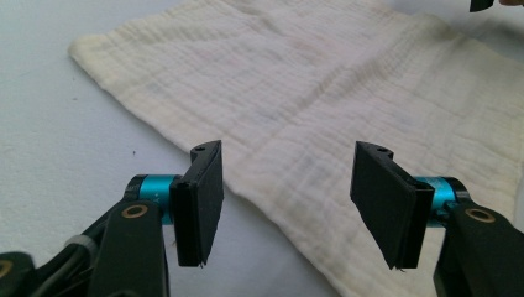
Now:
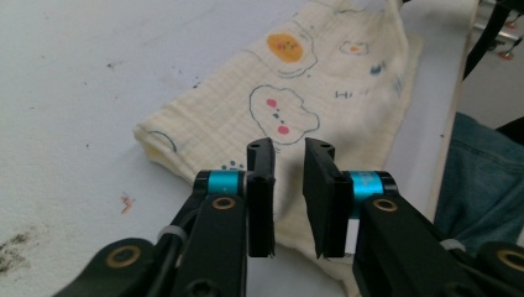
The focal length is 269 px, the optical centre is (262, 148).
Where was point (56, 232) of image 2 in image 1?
hidden
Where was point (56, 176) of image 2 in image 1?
[100, 185]
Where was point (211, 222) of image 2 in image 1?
on the gripper
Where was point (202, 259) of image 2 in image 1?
on the gripper
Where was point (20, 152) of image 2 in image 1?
[62, 151]
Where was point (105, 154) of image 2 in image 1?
[155, 163]
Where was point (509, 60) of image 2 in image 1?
out of view
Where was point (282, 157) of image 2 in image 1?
hidden
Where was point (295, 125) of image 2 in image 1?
hidden
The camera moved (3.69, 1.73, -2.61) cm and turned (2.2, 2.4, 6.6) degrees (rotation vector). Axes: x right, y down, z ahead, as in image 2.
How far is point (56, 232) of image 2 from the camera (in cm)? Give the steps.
Match in image 1: hidden, so can't triangulate
Depth ~ 13.7 cm
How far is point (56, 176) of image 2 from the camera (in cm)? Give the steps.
Match in image 1: (100, 185)
Lens distortion: small
With the camera's turn undone = (100, 185) rotated by (-2.2, -2.4, -6.6) degrees = (89, 216)
Disparity in y = 216 - 176 = 40 px
Pixels from centre = 216 - 148 = 68 px
Depth = (focal length * move down - pixels from centre * move ahead) / disparity = (269 * 1.73 - 68 * (-2.61)) / 40 = (465.37 - (-177.48)) / 40 = 642.85 / 40 = 16.1 cm
